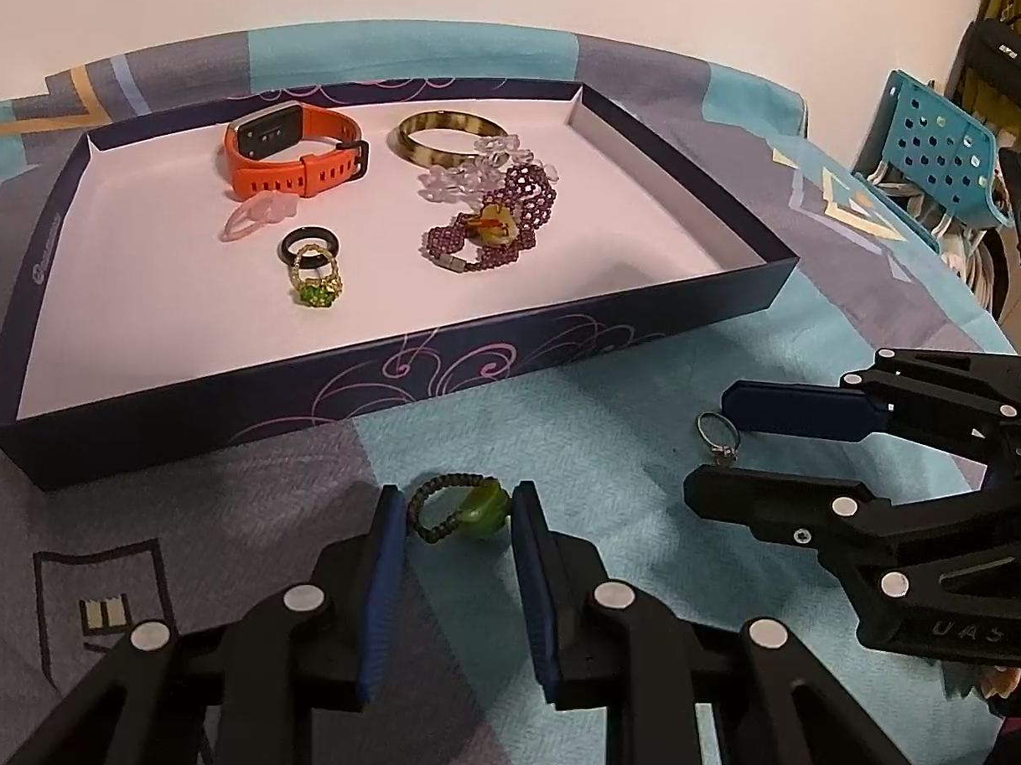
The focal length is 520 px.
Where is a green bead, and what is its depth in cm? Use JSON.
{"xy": [485, 509], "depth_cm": 12.2}
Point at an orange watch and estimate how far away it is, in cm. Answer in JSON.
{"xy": [276, 127], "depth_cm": 22.5}
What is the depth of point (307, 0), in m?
0.269
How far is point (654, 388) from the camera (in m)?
0.169
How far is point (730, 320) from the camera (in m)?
0.199
